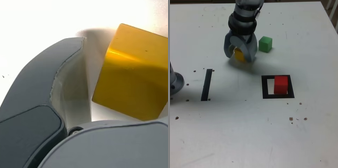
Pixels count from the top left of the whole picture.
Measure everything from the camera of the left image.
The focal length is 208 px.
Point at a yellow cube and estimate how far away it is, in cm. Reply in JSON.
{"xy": [141, 71], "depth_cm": 10.7}
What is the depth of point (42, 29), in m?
0.164
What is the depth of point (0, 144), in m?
0.065
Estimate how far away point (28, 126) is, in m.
0.069
